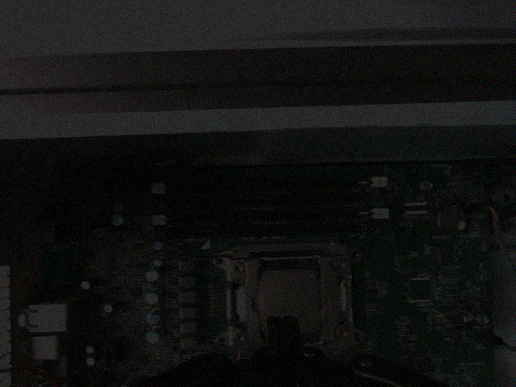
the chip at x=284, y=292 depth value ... 8.4 inches.
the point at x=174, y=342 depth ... 8.6 inches.
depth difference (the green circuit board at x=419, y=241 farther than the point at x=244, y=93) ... 5.9 inches.
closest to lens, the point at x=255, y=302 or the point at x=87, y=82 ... The point at x=87, y=82.
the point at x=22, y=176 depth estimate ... 6.1 inches.
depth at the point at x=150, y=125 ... 2.9 inches.
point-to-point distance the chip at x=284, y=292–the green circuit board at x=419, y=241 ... 4.0 inches.
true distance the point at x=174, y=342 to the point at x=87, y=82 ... 7.7 inches.
